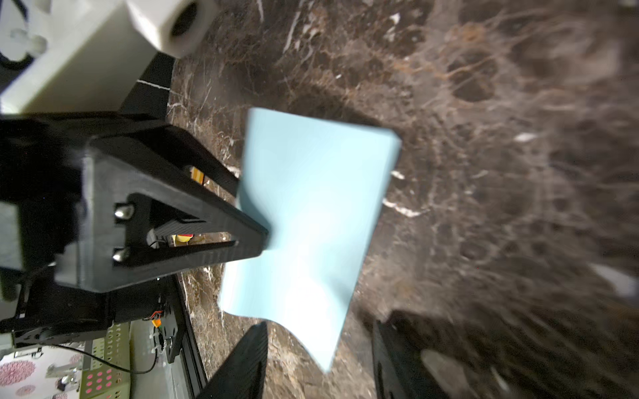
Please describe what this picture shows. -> A black robotic gripper is positioned beside a flat, pale object on a dark marbled surface, with other equipment partly visible at the left.
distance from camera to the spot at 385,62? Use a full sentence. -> The spot at 385,62 lies at roughly 10.7 centimetres from the camera.
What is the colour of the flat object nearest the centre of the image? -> Pale blue
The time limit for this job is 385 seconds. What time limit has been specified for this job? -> The specified time limit is 385 seconds.
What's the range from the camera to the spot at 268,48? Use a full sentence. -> The range from the camera to the spot at 268,48 is 18.5 centimetres.
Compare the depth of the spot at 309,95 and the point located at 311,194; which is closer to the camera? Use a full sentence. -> Depth-wise, of the spot at 309,95 and the point located at 311,194, the nearer is the point located at 311,194.
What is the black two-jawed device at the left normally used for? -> It is normally used for grasping and holding objects.
